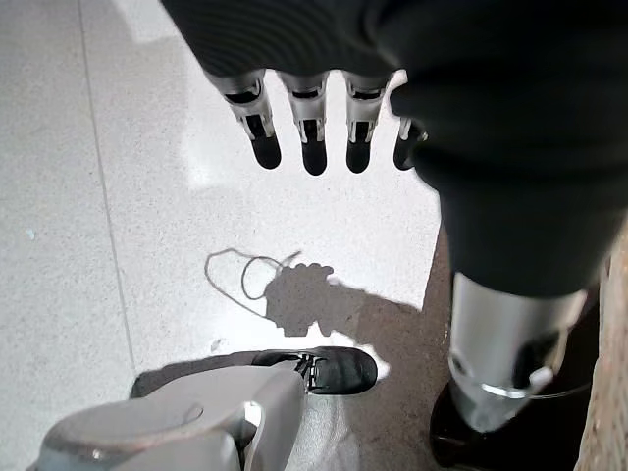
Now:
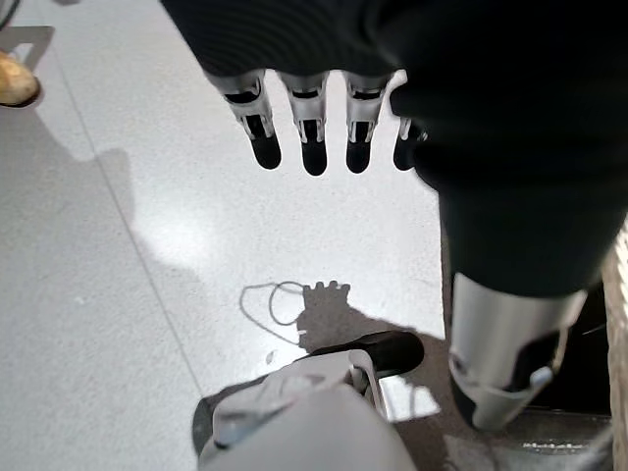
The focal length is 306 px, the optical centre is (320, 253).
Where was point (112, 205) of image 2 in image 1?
[91, 140]
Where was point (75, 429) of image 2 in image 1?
out of view
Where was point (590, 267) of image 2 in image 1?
on the gripper
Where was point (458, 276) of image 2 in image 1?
on the gripper
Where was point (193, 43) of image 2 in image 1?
on the gripper
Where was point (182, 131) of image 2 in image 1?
[186, 80]
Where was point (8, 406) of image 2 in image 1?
out of view
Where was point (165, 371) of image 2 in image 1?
[101, 331]
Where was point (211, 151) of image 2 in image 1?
[212, 109]
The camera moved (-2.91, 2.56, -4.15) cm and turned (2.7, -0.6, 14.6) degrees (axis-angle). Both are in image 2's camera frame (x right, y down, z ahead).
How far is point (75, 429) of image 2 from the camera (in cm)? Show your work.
Same point in image 1: out of view, so can't triangulate
Estimated depth ≈ 46.4 cm
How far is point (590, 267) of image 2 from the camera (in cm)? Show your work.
Same point in image 1: it moves with the camera, so can't triangulate
Estimated depth ≈ 6.2 cm
